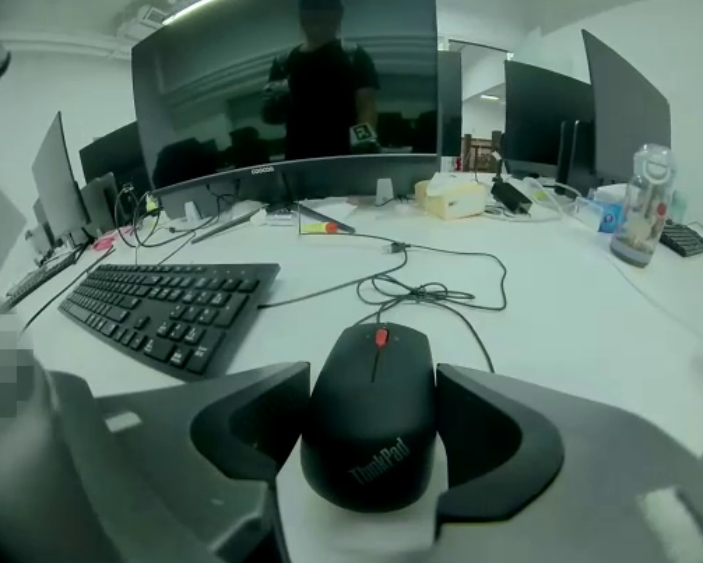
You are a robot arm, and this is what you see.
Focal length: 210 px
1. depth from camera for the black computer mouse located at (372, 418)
8.3 cm
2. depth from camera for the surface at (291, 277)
24.4 cm
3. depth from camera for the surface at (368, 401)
8.9 cm
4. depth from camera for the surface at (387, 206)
44.7 cm
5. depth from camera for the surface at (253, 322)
18.4 cm
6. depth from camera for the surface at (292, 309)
19.4 cm
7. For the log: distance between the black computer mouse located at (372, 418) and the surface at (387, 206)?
43.7 cm
